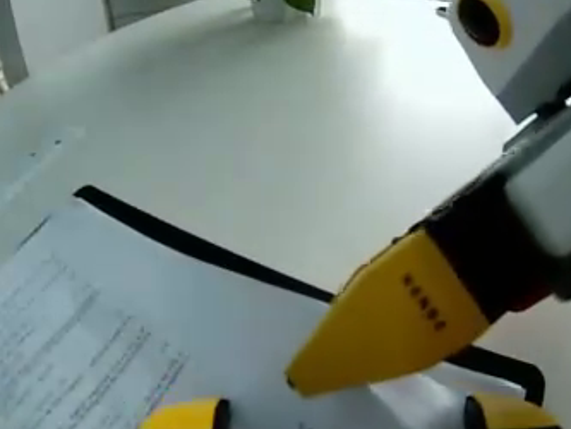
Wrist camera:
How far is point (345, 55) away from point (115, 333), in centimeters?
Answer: Roughly 38.8 cm
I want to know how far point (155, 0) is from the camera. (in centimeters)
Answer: Roughly 256.7 cm
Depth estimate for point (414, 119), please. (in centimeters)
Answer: Roughly 27.7 cm
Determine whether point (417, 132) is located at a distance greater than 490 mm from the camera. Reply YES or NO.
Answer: NO
